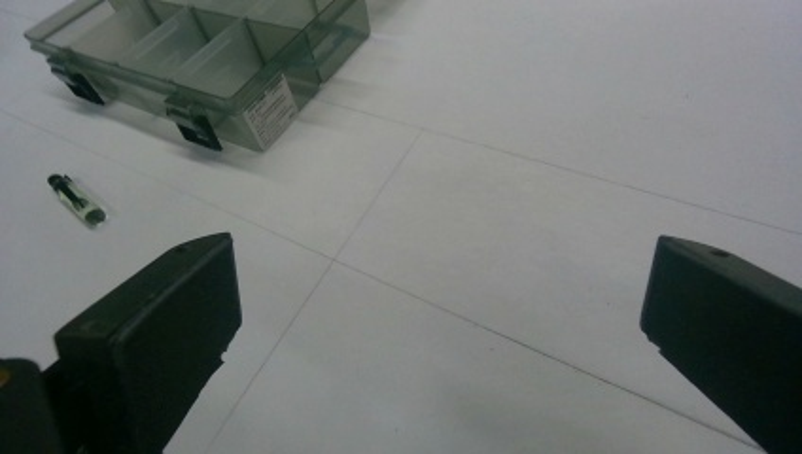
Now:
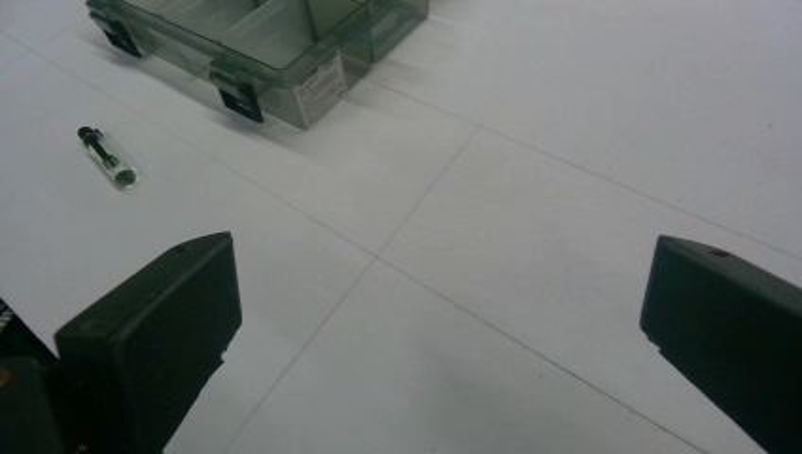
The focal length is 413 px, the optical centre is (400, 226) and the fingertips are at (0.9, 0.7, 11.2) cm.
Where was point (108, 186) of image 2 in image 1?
[80, 226]
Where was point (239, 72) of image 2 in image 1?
[192, 106]
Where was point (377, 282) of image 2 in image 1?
[337, 283]
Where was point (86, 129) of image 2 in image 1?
[55, 177]
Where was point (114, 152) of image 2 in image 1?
[83, 195]
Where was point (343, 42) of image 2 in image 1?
[287, 67]
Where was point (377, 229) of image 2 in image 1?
[333, 235]
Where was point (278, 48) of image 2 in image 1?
[228, 79]
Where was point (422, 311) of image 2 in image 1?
[382, 304]
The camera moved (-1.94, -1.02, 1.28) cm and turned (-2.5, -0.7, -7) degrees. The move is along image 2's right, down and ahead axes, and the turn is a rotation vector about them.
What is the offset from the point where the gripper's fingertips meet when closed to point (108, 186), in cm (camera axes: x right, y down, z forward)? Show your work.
Match in image 1: (80, 226)
Lens distortion: small, but the shift is too small to rely on once the turn is undone
Depth by eye ≈ 21.6 cm
Right of the camera = (x - centre x) · depth / focal length = (108 - 400) · 21.6 / 413 = -15.3 cm
Down from the camera = (y - centre y) · depth / focal length = (186 - 226) · 21.6 / 413 = -2.1 cm
From the fingertips = (right, down, depth) - fingertips = (-15.3, -2.1, 21.6) - (0.9, 0.7, 11.2) = (-16.2, -2.8, 10.4) cm
Between the fingers? no
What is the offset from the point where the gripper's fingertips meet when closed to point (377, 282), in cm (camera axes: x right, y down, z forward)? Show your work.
Match in image 1: (337, 283)
Lens distortion: small
Without the rotation = (337, 283) rotated by (2.5, 0.7, 7) degrees = (337, 257)
Disparity in x = 337 - 377 = -40 px
Pixels from centre = 337 - 400 = -63 px
Depth = (focal length · move right - pixels from centre · move ahead) / disparity = (413 · (-1.94) - (-63) · 1.28) / (-40) = (-801.22 - (-80.64)) / (-40) = -720.58 / (-40) = 18.0 cm
Right of the camera = (x - centre x) · depth / focal length = (377 - 400) · 18.0 / 413 = -1.0 cm
Down from the camera = (y - centre y) · depth / focal length = (282 - 226) · 18.0 / 413 = 2.4 cm
From the fingertips = (right, down, depth) - fingertips = (-1.0, 2.4, 18.0) - (0.9, 0.7, 11.2) = (-1.9, 1.7, 6.8) cm
Between the fingers? no
